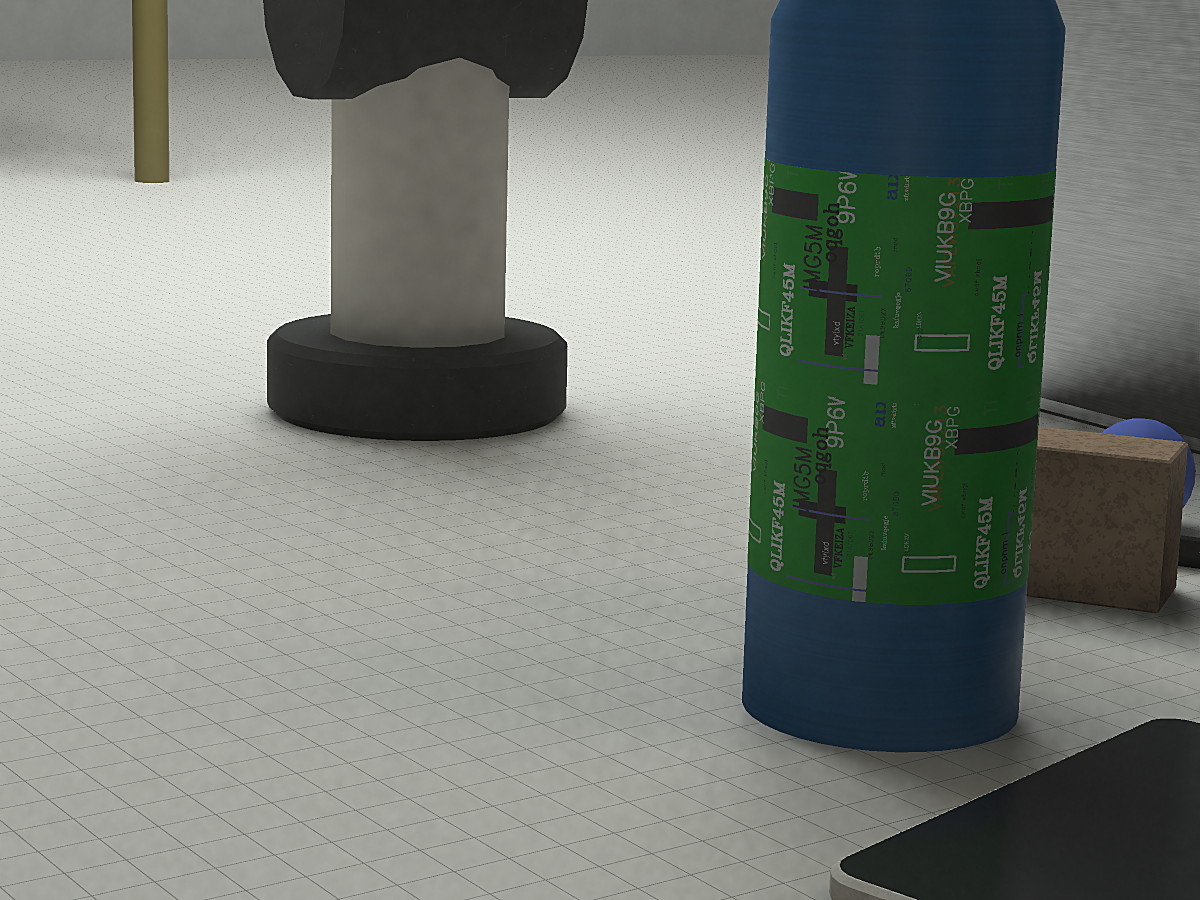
Q: Give me the range from the camera to the spot at (x=1009, y=694).
A: 0.633 metres
Q: In three-dimensional space, how far apart are the spot at (x=515, y=223) and the spot at (x=767, y=554)?
A: 1.100 metres
Q: Kindly provide the distance between the spot at (x=1009, y=694) and the spot at (x=1137, y=416).
A: 0.409 metres
Q: Can you tell how far the spot at (x=1137, y=416) is from the camera?
A: 1.016 metres
Q: Straight-line distance, the spot at (x=1117, y=503) to the spot at (x=384, y=201)?
A: 0.362 metres
Q: What's farther from the viewpoint: the spot at (x=384, y=201) or the spot at (x=515, y=223)?
A: the spot at (x=515, y=223)
Q: Note to self: check how much farther the spot at (x=1169, y=153) is from the camera than the spot at (x=767, y=554).
A: 0.287 metres
Q: What's the camera's distance to the spot at (x=1117, y=503)?
A: 0.751 metres
